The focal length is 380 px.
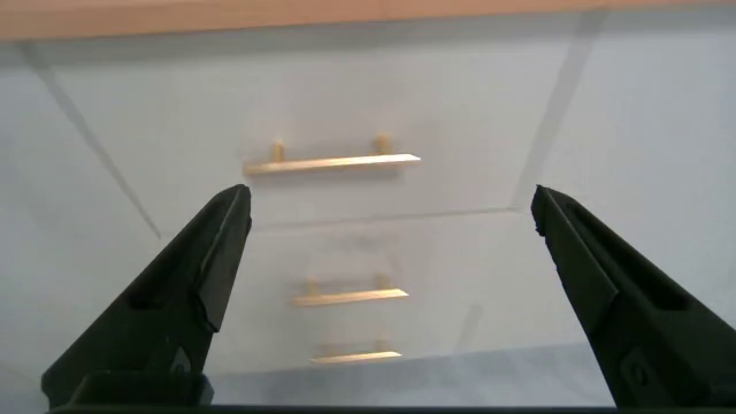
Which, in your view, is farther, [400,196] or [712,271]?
[712,271]

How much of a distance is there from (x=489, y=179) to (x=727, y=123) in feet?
0.703

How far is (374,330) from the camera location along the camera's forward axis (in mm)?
568

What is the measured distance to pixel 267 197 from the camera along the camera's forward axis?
35.6 centimetres

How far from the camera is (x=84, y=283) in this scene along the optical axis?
0.431 metres

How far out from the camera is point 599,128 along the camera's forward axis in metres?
0.328

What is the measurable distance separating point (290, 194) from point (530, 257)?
0.308 metres

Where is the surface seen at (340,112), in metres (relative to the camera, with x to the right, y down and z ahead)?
(-0.019, -0.076, 0.294)

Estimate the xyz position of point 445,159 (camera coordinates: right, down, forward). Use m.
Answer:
(0.074, -0.045, 0.342)

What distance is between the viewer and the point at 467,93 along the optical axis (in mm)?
293

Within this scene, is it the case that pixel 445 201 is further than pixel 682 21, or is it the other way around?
pixel 445 201

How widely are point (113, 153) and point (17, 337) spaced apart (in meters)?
0.406

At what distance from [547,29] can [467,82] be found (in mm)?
63

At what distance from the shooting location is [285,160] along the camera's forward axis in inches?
12.81

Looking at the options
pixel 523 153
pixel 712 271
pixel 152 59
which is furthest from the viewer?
pixel 712 271

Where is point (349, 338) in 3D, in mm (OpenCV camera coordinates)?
(-25, 201, 580)

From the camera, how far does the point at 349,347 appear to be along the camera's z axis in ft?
1.986

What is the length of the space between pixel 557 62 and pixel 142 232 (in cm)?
40.6

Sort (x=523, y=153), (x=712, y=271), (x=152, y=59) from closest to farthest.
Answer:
(x=152, y=59), (x=523, y=153), (x=712, y=271)

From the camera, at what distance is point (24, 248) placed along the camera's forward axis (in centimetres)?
38.1

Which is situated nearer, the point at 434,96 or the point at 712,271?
the point at 434,96

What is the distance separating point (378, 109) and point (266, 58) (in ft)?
0.303

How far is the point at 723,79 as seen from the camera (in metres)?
0.298
